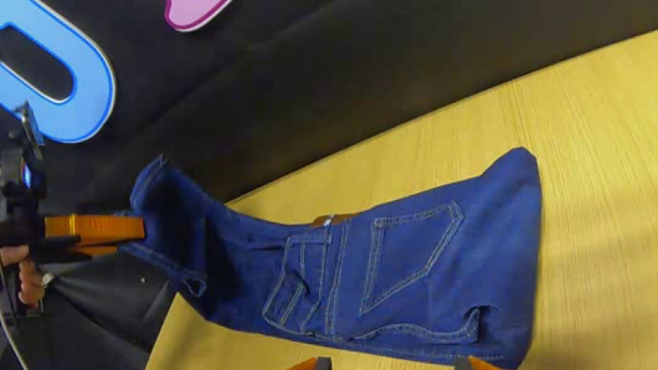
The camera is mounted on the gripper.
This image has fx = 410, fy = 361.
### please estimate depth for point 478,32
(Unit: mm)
It's 424 millimeters away.

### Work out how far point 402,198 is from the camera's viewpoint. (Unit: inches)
Close to 16.8 inches.

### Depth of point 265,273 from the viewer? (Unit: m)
The camera is 0.506 meters from point 265,273.

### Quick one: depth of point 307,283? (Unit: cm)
Looks like 44.3 centimeters.

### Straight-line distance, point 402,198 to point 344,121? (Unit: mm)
It comes to 196 millimeters.

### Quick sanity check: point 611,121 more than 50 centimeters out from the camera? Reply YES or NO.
NO

